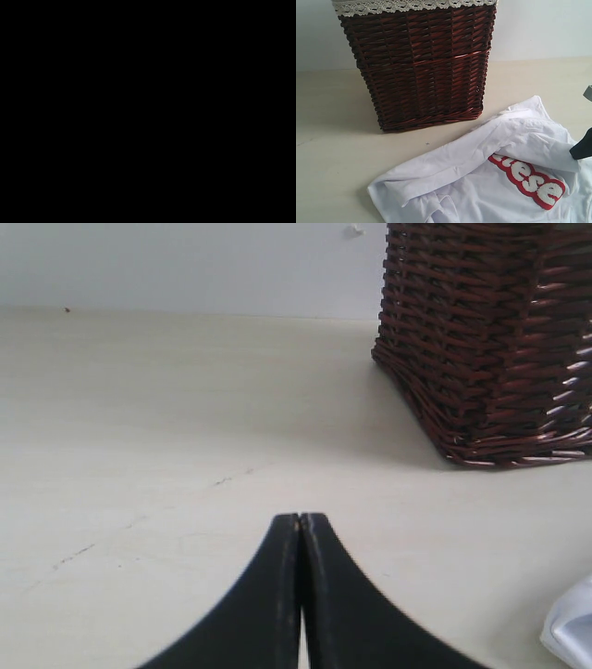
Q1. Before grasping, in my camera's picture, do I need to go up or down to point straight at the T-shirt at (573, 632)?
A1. down

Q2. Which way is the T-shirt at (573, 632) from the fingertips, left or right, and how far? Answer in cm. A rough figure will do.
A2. right by 17 cm

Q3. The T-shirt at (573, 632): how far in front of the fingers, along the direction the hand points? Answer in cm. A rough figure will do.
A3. 12 cm

